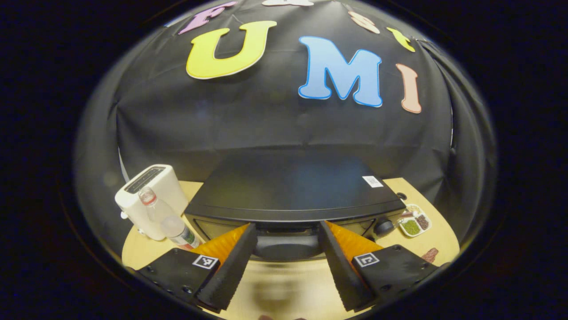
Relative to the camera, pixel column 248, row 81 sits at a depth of 36.6 centimeters.
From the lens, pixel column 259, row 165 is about 27.6 centimeters away.
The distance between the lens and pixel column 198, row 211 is 15.3 centimeters.
